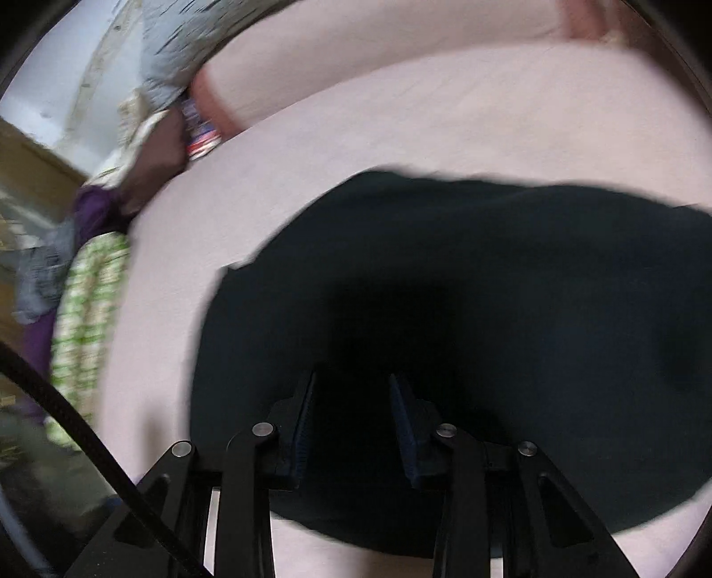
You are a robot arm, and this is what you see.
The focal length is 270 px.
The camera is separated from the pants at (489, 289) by 103 millimetres.
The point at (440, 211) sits 124 millimetres from the camera.
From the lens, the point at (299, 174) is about 242 millimetres away.
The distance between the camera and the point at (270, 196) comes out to 250 millimetres.
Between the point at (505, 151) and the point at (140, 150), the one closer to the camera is the point at (505, 151).
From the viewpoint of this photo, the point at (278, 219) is 228 millimetres away.
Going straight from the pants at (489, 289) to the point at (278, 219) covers 188 millimetres.
